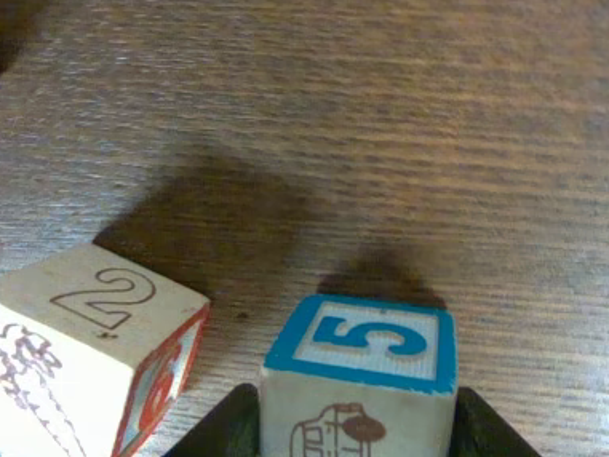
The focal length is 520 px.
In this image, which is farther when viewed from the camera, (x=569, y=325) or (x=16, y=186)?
(x=16, y=186)

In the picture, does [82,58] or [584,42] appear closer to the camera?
[584,42]

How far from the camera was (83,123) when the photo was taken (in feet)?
0.361

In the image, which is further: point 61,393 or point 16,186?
point 16,186

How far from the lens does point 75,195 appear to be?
0.115 meters

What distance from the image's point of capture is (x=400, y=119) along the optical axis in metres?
0.093

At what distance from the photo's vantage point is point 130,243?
0.377 feet

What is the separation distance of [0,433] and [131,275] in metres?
0.035

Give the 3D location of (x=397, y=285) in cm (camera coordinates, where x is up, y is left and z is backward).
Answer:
(-1.1, -1.9, -10.2)

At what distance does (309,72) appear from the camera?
3.74 inches

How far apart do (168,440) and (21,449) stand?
1.48 inches

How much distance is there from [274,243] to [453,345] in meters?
0.040

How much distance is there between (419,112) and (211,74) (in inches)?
1.57

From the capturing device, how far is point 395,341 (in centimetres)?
8.8

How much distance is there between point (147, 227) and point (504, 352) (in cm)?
7.8

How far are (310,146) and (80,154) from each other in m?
0.049

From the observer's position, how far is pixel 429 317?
0.095m

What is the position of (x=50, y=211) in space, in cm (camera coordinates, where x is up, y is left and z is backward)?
(0.4, 5.5, -11.8)

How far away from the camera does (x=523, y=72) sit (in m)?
0.085

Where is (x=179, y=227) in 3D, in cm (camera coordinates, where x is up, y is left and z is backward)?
(0.0, 2.6, -11.1)

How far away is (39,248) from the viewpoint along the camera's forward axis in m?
0.121
